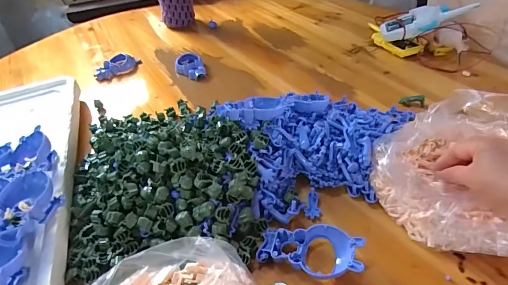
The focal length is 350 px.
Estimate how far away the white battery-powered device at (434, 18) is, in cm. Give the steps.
Edges: (390, 41), (476, 2)
True span ≈ 18.5 cm
Span in pixels = √((476 - 390)² + (41 - 2)²) = 94 px
Distance from the camera = focal length · true span / span in pixels = 350 · 18.5 / 94 = 68.9 cm
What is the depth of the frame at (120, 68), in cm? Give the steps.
Edges: (97, 80), (139, 59)
True span ≈ 10.4 cm
Span in pixels = √((139 - 97)² + (80 - 59)²) = 47 px
Distance from the camera = focal length · true span / span in pixels = 350 · 10.4 / 47 = 77.4 cm
